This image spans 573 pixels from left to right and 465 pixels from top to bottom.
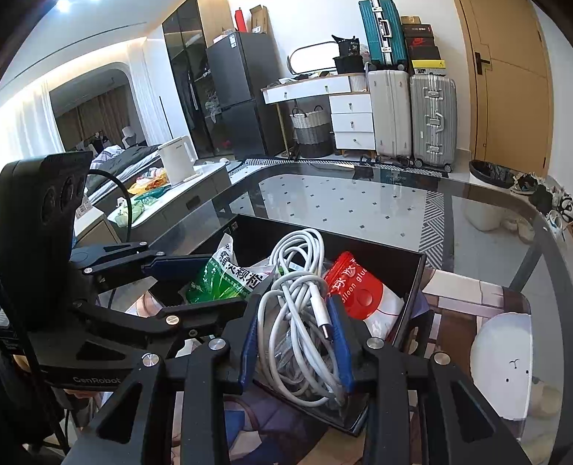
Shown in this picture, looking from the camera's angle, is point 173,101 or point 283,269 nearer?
point 283,269

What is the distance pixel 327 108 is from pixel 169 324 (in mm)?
2320

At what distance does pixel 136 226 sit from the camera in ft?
2.456

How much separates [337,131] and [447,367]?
1933 mm

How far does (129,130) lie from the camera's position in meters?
3.182

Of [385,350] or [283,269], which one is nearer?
[385,350]

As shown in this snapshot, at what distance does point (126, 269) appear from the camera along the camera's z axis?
0.136m

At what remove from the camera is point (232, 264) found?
159mm

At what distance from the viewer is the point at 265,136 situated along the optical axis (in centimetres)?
212.4

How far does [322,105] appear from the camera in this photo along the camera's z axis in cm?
201.0

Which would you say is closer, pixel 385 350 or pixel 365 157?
pixel 385 350

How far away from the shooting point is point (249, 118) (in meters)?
2.051

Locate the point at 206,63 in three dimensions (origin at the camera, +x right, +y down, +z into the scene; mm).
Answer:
(-930, -1946, 1936)

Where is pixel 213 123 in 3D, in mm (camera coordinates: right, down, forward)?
(-899, -1339, 2444)

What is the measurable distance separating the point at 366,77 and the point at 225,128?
1674 mm

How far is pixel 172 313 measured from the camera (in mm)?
103

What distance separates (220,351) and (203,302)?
0.165ft

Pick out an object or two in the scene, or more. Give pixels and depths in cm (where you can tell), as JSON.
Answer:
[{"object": "packet", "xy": [223, 278], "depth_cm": 15.3}, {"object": "cable", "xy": [297, 286]}, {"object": "red pouch", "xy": [356, 289], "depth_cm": 13.3}, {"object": "tray", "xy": [415, 286], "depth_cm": 11.2}]
